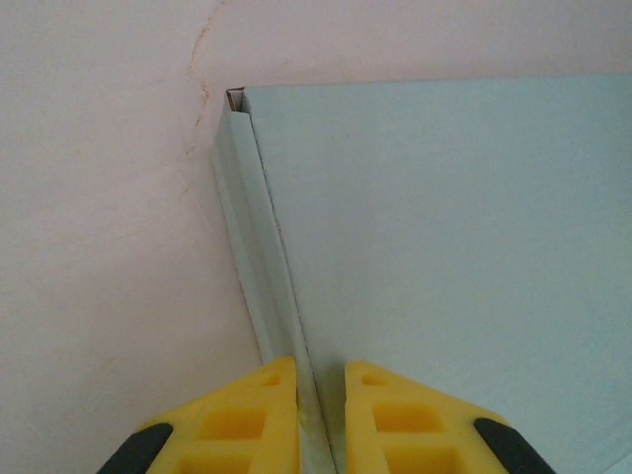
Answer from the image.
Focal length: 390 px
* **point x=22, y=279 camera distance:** 0.095 m.
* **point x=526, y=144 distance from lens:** 0.133 m.
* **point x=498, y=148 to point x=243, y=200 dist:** 0.086 m.
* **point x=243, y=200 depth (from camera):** 0.098 m.
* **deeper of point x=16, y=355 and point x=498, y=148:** Point x=498, y=148.
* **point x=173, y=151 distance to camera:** 0.113 m.
